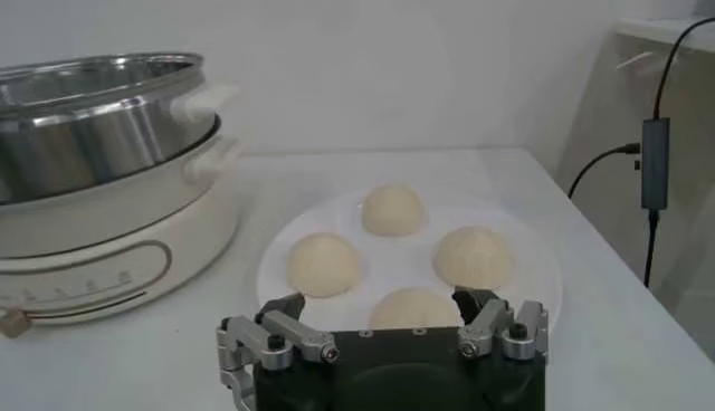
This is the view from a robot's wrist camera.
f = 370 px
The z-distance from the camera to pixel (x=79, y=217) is 33.1 cm.
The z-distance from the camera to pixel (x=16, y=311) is 36.3 cm.
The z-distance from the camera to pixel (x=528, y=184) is 59.9 cm.
